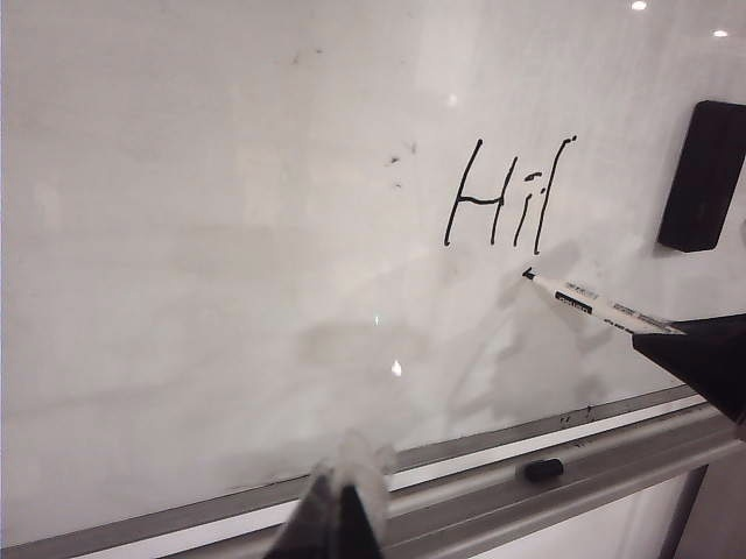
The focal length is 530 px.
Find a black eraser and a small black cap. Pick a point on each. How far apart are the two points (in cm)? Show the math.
Black eraser: pixel (703, 175), depth ≈ 45.1 cm
Small black cap: pixel (541, 471), depth ≈ 47.7 cm
Gap across the image ≈ 29.1 cm
Depth gap = 47.7 - 45.1 = 2.6 cm
Straight-line distance = √(gap across the image² + depth gap²) = √(29.1² + 2.6²) = 29.2 cm
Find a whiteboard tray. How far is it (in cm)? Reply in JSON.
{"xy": [466, 504], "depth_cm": 43.4}
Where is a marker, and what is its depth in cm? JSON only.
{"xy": [597, 304], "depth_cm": 38.1}
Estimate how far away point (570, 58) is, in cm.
35.8
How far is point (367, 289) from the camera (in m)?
0.347
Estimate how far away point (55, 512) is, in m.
0.300
